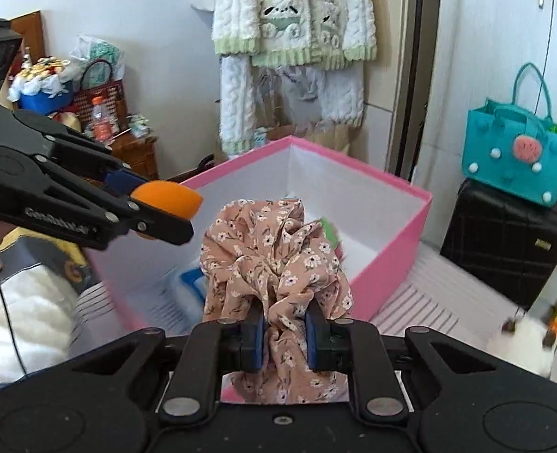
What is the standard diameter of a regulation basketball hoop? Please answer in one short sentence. A regulation basketball hoop is 18 inches, or about 46 centimetres, in diameter.
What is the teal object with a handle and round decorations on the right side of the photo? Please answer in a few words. A teal handbag
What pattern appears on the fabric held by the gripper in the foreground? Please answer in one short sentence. The fabric has a pattern of small flowers.
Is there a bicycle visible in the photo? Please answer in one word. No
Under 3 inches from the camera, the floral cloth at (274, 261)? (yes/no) no
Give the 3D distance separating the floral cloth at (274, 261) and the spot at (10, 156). The estimated distance from the spot at (10, 156) to the floral cloth at (274, 261) is 5.8 inches.
